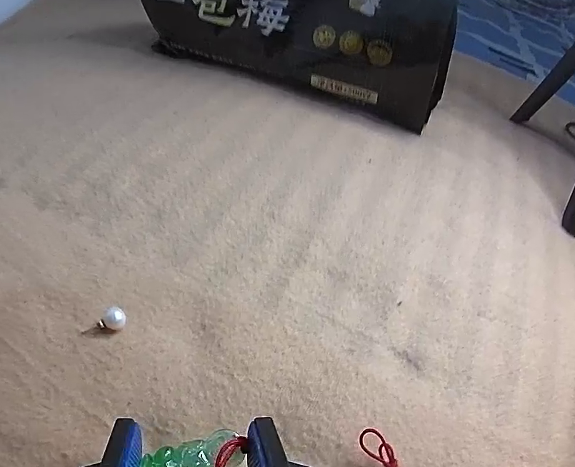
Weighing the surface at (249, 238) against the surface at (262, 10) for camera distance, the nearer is the surface at (249, 238).
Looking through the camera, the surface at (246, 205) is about 21 cm away.
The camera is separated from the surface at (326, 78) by 29 cm.
